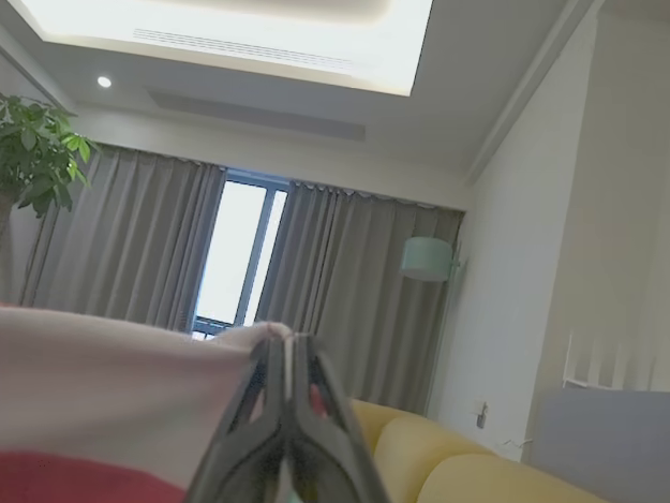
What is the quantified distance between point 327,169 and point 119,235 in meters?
1.581

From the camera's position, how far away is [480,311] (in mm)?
2552

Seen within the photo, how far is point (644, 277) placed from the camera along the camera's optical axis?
1651 millimetres

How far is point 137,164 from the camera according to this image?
12.846 ft

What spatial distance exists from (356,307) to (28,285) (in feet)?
7.826

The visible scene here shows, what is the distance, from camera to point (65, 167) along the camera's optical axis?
3.142 m

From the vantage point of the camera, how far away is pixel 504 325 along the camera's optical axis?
2080mm

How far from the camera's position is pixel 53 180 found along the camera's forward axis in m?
3.023

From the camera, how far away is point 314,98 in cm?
335.8

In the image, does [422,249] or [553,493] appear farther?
[422,249]

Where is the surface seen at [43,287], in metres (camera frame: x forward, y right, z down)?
(3.653, -2.122, 0.256)

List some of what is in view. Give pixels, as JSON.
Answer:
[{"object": "window", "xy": [234, 256]}]

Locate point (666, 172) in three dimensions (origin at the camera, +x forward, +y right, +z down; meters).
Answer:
(1.736, 1.009, -0.238)

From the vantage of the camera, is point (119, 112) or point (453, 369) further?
point (119, 112)

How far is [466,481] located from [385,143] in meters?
2.869

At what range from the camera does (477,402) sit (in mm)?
2180

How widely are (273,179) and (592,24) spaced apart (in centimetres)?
234.2
